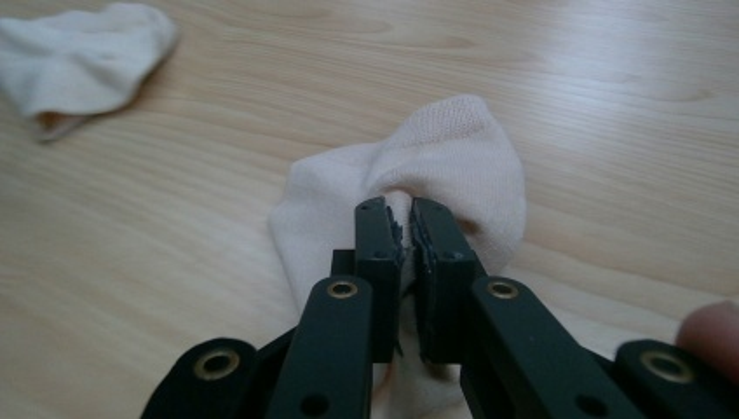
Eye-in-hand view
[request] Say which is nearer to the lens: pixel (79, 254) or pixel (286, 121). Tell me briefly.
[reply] It looks like pixel (79, 254) is nearer.
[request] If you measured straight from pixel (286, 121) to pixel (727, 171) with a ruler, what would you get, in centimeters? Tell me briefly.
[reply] I'd say 19.6 cm.
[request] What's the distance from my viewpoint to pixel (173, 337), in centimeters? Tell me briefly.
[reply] Maybe 13.5 cm.
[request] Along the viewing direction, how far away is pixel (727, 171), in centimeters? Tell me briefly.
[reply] 15.9 cm.
